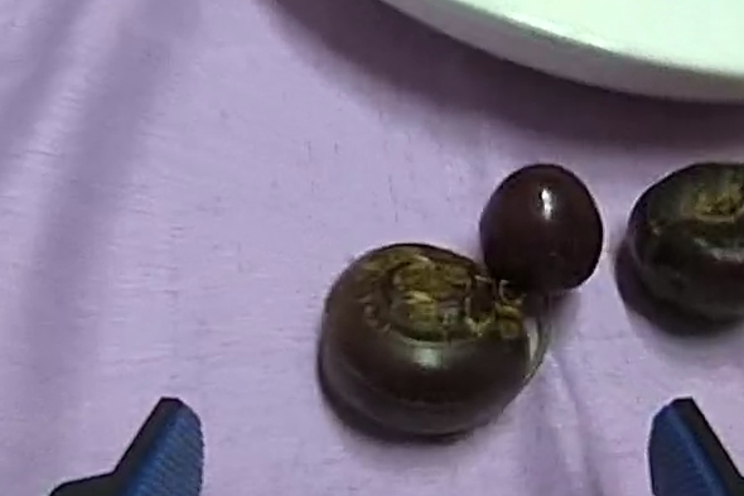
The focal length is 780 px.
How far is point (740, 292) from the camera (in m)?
0.15
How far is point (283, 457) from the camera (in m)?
0.14
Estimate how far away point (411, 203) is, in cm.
18.6
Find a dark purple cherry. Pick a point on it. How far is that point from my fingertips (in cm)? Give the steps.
Where the fingertips would meet: pixel (420, 407), depth ~ 13.1 cm
Dark purple cherry: pixel (540, 229), depth ~ 15.3 cm
Ahead = object depth - fingertip depth = 15.3 - 13.1 = 2.2 cm
Right of the fingertips ~ 2.4 cm
Down from the fingertips ~ -3.0 cm
Total distance = sqrt(ahead**2 + right**2 + down**2) = sqrt(2.2**2 + 2.4**2 + (-3.0)**2) = 4.4 cm
